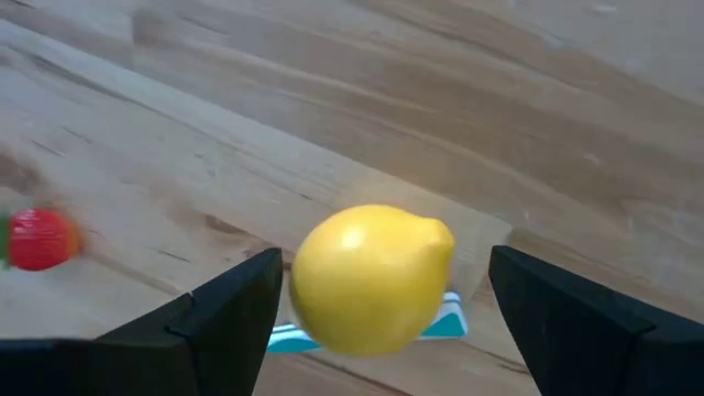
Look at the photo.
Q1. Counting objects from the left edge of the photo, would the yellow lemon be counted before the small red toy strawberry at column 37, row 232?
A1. no

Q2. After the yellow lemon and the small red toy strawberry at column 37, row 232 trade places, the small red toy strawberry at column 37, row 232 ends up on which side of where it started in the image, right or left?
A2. right

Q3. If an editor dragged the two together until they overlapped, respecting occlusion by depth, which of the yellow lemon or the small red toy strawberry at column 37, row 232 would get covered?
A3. the small red toy strawberry

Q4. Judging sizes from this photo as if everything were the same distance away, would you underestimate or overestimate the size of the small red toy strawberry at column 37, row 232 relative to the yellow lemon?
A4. underestimate

